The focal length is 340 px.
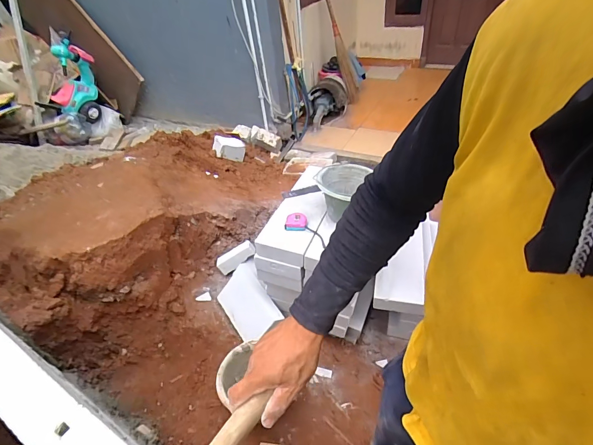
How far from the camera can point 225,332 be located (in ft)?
5.160

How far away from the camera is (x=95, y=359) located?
1473mm

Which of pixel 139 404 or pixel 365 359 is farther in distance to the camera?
pixel 365 359

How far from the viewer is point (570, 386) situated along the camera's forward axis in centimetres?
18.5

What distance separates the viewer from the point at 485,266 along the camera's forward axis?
0.219m

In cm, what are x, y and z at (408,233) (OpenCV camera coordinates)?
(14.9, 1.4, 45.3)

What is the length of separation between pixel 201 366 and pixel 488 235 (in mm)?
1524

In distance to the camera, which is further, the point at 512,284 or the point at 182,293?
the point at 182,293

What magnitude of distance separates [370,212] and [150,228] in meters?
1.351

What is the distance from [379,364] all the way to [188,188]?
1.400 metres

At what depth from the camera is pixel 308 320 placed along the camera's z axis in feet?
1.461

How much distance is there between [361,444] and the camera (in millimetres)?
1239

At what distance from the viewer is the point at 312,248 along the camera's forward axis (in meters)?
1.287

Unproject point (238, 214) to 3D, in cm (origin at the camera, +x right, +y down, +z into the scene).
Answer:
(-32.9, -4.4, 192.6)

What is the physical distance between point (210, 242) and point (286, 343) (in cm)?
147.5

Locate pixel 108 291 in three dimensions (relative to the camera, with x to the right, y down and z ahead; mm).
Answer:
(-777, 286, 1408)

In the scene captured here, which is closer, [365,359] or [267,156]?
[365,359]

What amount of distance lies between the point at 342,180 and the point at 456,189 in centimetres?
123.0

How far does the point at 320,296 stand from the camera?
0.444 m

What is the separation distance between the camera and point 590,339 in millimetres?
169

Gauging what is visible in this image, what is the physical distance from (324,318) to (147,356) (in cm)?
134.7

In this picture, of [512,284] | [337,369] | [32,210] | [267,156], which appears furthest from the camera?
[267,156]

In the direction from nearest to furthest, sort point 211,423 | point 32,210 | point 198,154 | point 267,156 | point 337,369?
point 211,423
point 337,369
point 32,210
point 198,154
point 267,156
